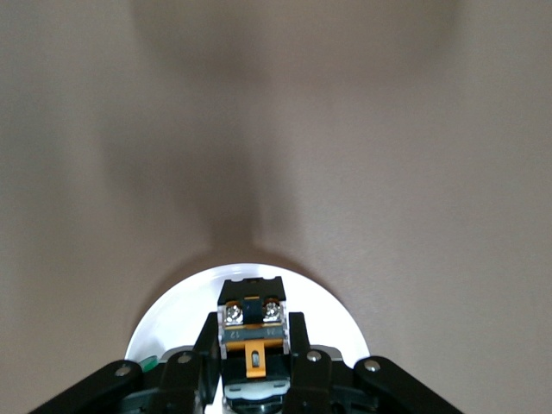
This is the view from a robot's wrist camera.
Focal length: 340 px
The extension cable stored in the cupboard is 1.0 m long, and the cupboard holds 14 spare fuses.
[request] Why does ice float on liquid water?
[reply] Ice floats because it is less dense than liquid water.
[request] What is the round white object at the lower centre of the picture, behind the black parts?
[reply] A white plate
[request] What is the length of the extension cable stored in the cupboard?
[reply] 1.0 m
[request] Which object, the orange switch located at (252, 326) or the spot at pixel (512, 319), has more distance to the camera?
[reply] the spot at pixel (512, 319)
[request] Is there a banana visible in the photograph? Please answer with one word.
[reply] No
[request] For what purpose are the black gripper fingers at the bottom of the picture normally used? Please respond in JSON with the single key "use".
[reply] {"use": "grasping and holding objects"}
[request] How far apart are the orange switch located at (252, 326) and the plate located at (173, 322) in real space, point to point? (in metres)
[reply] about 0.146 metres
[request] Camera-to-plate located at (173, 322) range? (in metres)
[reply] about 0.248 metres
